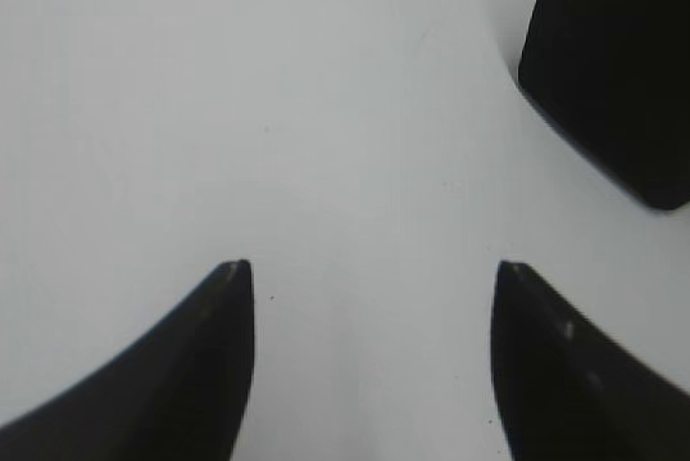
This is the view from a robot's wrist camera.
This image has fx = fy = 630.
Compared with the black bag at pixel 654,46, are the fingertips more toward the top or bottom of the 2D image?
bottom
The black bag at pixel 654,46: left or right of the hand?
right
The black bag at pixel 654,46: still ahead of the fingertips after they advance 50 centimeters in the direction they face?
no
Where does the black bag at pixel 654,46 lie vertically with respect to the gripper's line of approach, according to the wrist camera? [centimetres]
0.4 centimeters up
